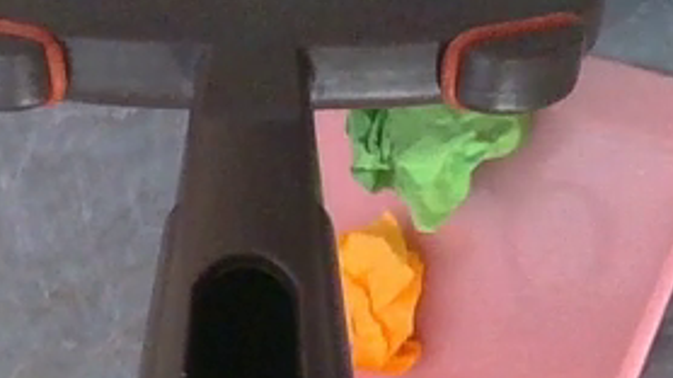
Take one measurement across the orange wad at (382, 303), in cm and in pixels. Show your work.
Actual size ≈ 5.0 cm
Opposite edges: (382, 214), (382, 374)
Apparent size = 374 - 214 = 160 px
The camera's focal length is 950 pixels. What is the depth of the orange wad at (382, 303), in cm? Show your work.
Depth = focal length * actual size / apparent size = 950 * 5.0 / 160 = 29.7 cm
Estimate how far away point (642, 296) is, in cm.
24.0
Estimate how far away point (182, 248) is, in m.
0.116
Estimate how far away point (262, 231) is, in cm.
11.6
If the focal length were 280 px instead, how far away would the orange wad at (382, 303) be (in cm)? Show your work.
Depth = focal length * actual size / apparent size = 280 * 5.0 / 160 = 8.8 cm
